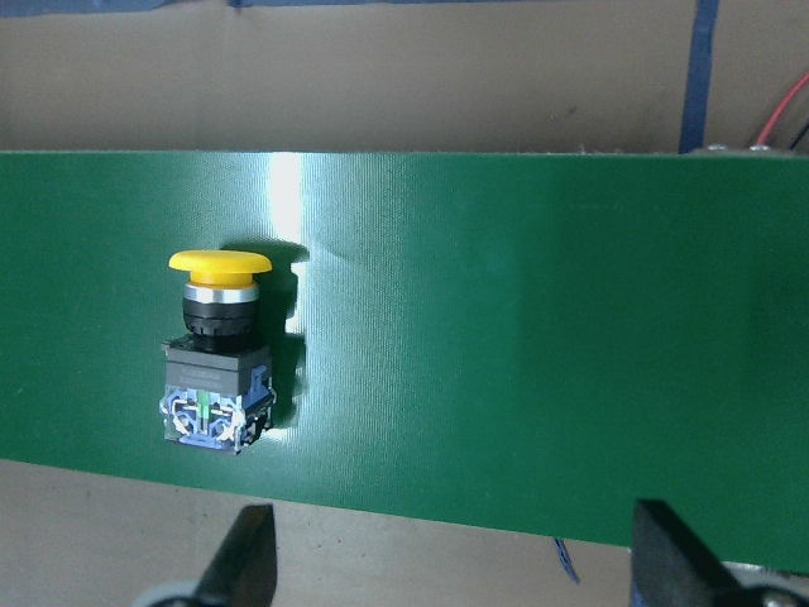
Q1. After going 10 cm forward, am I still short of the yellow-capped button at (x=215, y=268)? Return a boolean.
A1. false

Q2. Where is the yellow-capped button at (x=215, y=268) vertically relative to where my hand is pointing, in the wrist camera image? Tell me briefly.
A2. Should be 6.3 cm up.

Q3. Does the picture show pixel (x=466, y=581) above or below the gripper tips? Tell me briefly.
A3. Pixel (x=466, y=581) appears below the gripper tips in the picture.

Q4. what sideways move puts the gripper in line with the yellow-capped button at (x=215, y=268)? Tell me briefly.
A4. Approximately 8.6 cm to the left.

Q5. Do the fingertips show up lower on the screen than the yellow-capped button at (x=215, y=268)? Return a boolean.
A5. True.

